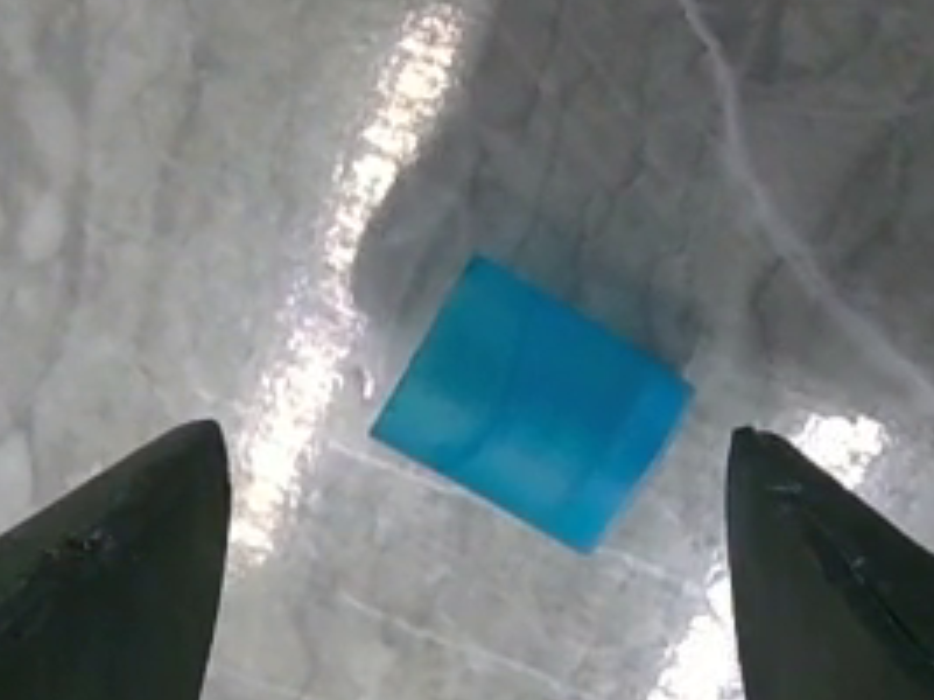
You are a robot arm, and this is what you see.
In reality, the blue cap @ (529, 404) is 2.9 cm wide.
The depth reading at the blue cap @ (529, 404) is 15.8 cm.
